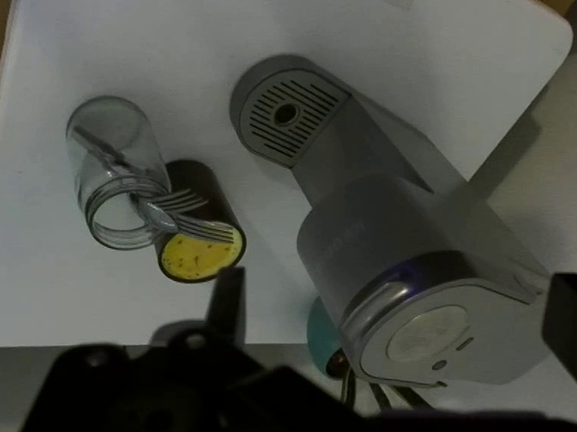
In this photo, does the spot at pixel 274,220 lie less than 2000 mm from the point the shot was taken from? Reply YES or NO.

YES

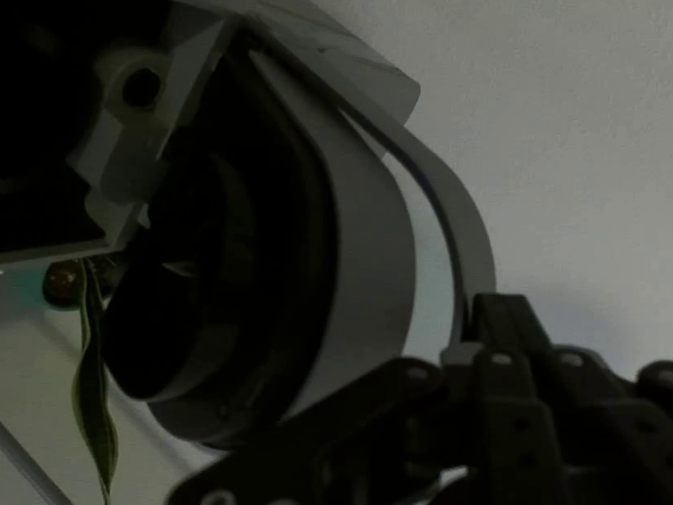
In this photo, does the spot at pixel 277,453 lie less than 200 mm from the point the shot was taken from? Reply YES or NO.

YES

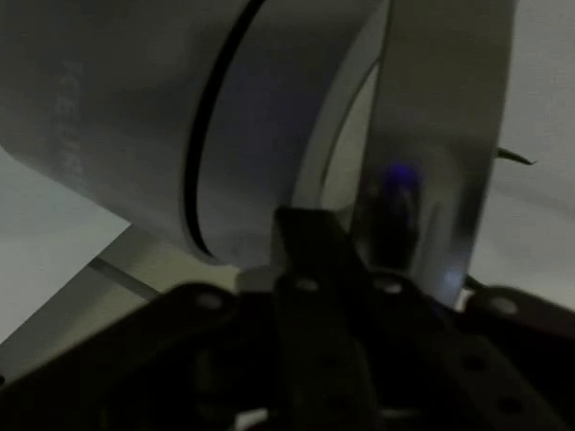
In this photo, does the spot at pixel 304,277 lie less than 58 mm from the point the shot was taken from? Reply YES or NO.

NO

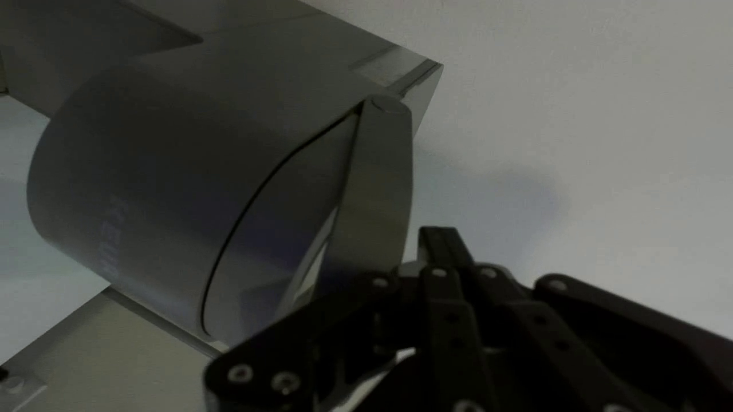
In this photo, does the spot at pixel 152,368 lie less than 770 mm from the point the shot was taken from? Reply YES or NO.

NO

